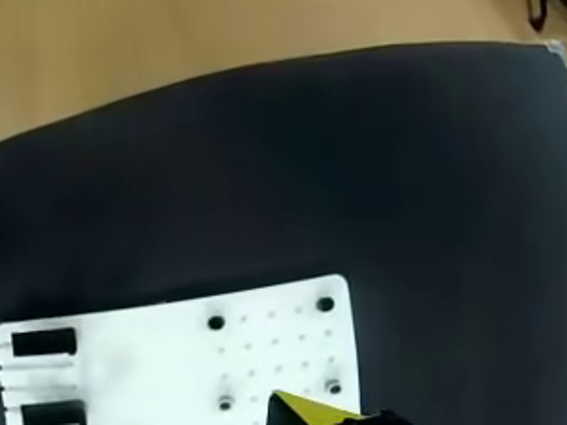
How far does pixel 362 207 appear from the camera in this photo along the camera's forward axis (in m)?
0.306

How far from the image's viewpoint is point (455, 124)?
328mm

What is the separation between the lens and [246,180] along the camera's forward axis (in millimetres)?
307

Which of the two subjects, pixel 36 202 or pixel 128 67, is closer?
pixel 36 202

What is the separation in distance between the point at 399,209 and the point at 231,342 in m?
0.166

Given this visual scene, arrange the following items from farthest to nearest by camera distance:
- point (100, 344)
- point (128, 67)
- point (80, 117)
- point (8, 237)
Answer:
point (128, 67) → point (80, 117) → point (8, 237) → point (100, 344)

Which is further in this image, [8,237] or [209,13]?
[209,13]

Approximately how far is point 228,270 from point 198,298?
0.100 ft

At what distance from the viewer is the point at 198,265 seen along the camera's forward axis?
11.39 inches

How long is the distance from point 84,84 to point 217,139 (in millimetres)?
1098

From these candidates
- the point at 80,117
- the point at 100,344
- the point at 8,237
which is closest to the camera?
the point at 100,344

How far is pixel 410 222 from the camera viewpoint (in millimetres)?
304

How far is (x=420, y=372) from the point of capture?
0.277m

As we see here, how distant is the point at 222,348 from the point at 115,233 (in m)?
0.125

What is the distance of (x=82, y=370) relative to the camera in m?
0.259

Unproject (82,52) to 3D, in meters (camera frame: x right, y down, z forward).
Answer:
(-0.664, -0.601, 1.190)

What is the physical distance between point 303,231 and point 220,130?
0.348 ft

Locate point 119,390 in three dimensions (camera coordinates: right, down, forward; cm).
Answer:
(-11.9, 13.7, 25.7)

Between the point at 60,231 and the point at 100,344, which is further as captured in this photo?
the point at 60,231

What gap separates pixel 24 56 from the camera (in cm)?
119.5

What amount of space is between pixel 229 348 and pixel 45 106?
1.242 metres

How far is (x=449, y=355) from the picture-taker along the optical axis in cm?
28.1

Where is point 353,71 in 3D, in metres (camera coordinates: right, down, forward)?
(0.071, -0.125, 0.336)
